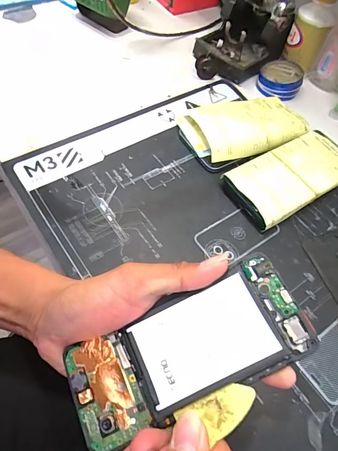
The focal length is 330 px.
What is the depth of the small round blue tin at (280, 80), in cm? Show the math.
Opposite edges: (256, 80), (303, 80)
Real size ≈ 7.0 cm
Size in pixels = 303 − 256 = 47 px
Depth = focal length × real size ÷ size in pixels = 330 × 7.0 ÷ 47 = 49.1 cm
